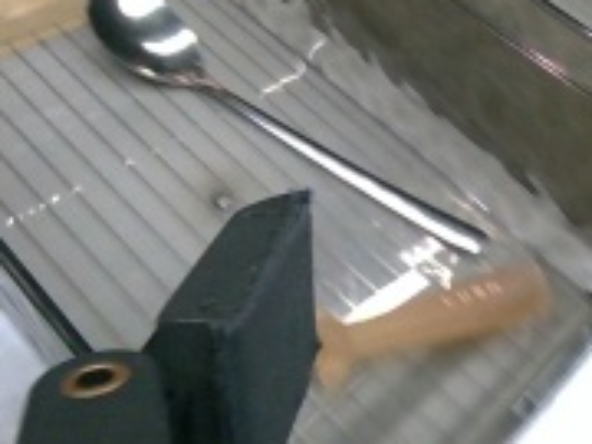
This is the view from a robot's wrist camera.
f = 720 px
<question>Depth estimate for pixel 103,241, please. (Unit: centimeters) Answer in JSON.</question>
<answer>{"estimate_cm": 25.6}</answer>
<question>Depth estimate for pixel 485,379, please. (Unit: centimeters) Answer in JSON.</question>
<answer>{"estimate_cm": 22.8}</answer>
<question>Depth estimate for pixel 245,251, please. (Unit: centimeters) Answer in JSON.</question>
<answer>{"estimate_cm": 8.8}</answer>
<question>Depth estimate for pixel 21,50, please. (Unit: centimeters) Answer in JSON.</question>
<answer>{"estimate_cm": 31.0}</answer>
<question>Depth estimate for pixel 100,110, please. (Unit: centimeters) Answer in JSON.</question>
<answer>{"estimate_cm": 29.2}</answer>
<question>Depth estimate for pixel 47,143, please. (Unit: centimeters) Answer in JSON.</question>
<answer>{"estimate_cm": 28.1}</answer>
